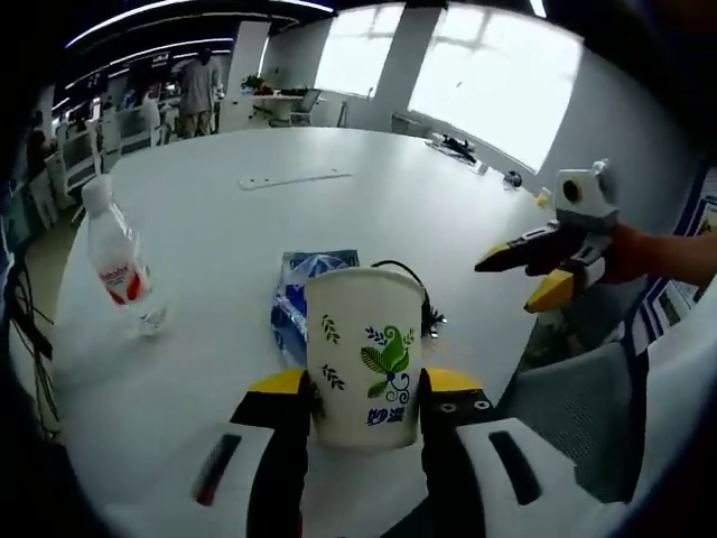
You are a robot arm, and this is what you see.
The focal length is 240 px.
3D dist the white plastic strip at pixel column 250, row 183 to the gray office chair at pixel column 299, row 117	2850 mm
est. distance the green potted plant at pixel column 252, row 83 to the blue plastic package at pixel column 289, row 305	3802 mm
